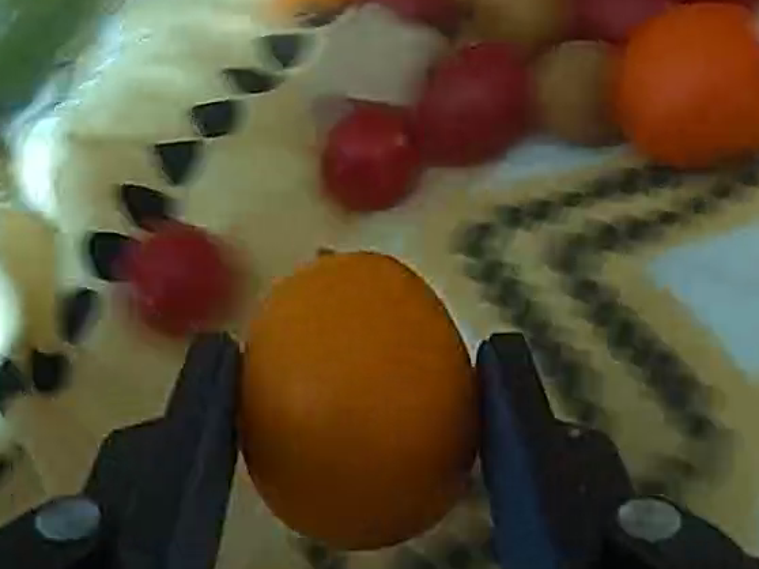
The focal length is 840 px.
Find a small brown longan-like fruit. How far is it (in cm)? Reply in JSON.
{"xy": [574, 79], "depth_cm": 18.7}
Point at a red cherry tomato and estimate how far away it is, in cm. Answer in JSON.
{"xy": [181, 282], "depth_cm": 19.2}
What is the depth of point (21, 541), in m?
0.073
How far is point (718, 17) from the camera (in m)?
0.161
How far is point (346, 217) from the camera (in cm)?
20.1
